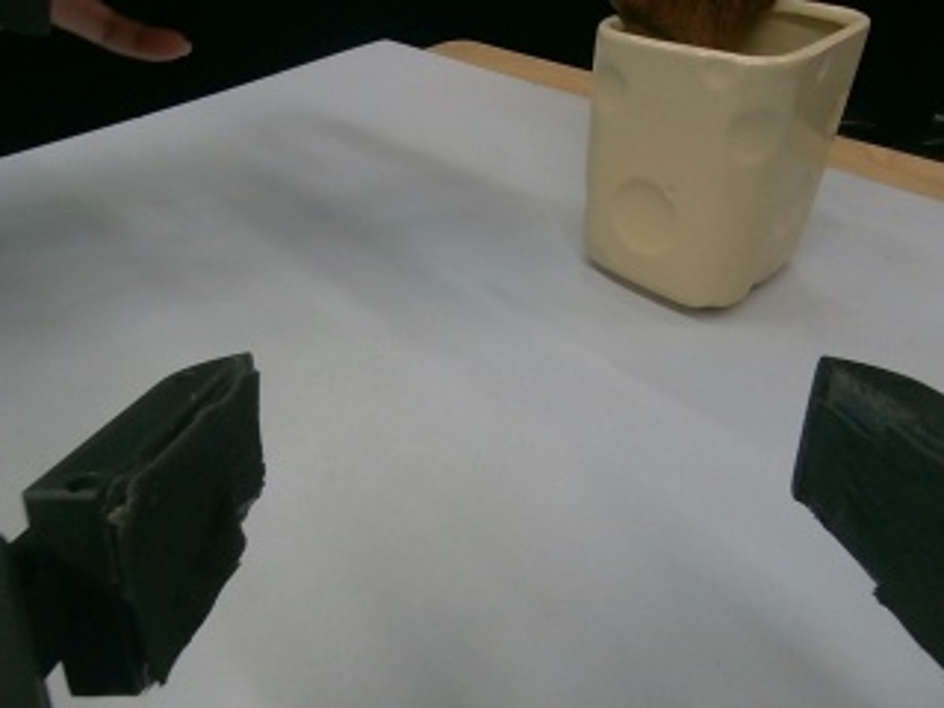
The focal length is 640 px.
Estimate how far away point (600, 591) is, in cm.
19.0
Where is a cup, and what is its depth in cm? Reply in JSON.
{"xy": [709, 157], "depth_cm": 23.2}
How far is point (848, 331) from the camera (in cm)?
26.9
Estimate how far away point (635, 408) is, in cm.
24.4
